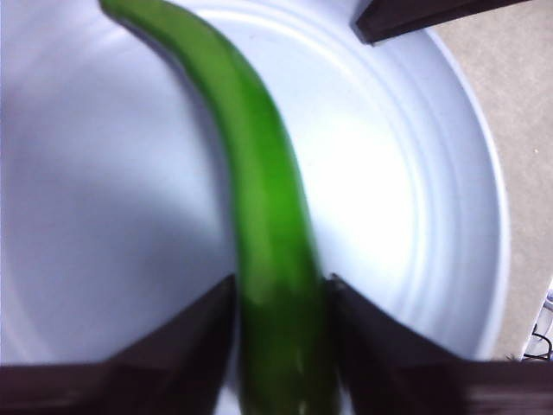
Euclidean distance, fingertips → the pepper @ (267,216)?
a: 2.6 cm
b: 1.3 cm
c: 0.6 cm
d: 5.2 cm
a

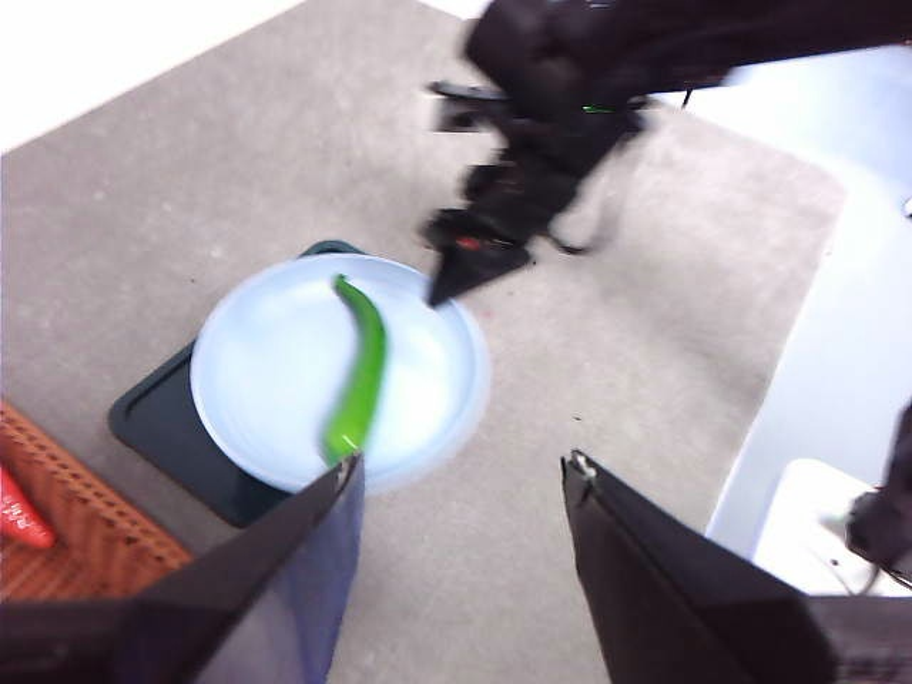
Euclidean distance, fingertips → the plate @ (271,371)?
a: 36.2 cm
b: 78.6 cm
a

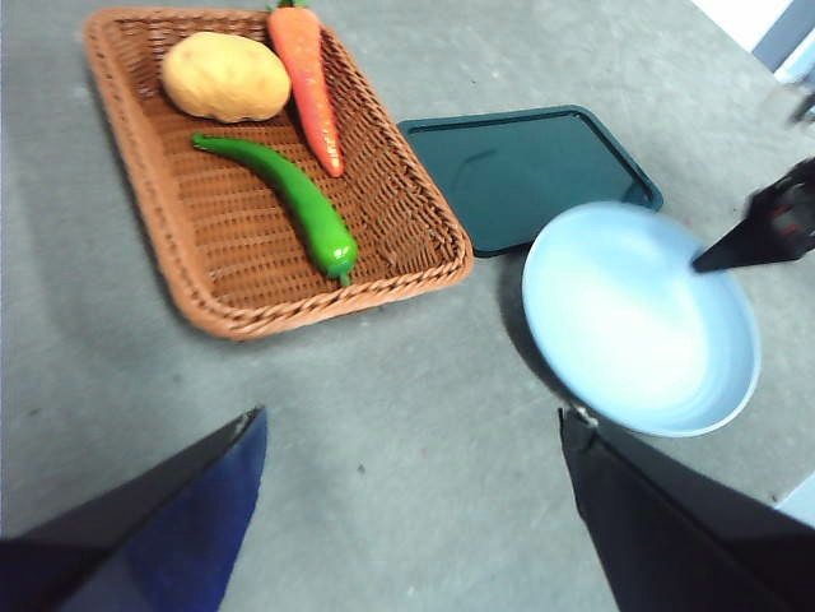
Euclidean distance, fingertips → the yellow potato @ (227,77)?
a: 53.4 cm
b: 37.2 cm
b

